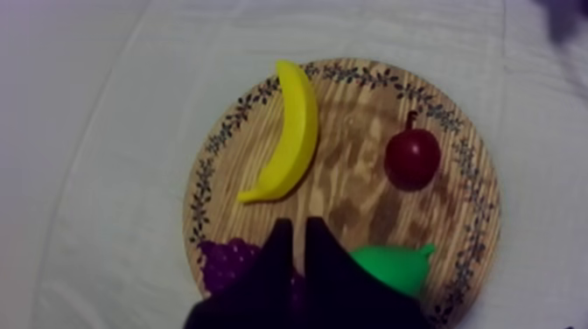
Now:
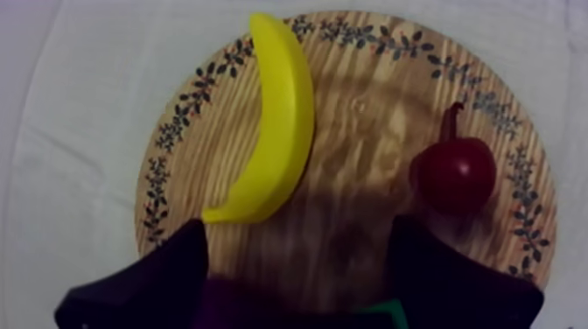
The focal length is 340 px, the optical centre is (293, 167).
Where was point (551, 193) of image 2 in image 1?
[491, 170]
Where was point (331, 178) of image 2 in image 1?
[329, 169]
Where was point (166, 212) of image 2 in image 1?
[210, 197]
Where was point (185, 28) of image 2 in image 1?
[229, 72]
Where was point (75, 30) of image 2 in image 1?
[138, 69]
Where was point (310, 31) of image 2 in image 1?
[316, 72]
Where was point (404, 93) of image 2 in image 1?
[379, 110]
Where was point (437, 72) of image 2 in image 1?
[401, 94]
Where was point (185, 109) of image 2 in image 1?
[229, 125]
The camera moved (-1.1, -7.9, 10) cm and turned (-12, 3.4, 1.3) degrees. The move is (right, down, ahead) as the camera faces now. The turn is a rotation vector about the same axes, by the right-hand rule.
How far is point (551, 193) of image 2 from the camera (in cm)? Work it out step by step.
Match in image 1: (491, 170)
Lens distortion: too large to triangulate
Estimated depth ≈ 18.3 cm
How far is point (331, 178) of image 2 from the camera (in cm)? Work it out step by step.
Match in image 1: (329, 169)
Lens distortion: small
With the camera's turn undone = (329, 169) rotated by (12, -3.4, -1.3) degrees = (308, 96)
Disparity in y = 96 - 178 = -82 px
Pixels from centre = 96 - 167 = -71 px
Depth = (focal length * move down - pixels from centre * move ahead) / disparity = (340 * (-7.9) - (-71) * 10) / (-82) = (-2686 - (-710)) / (-82) = -1976 / (-82) = 24.1 cm
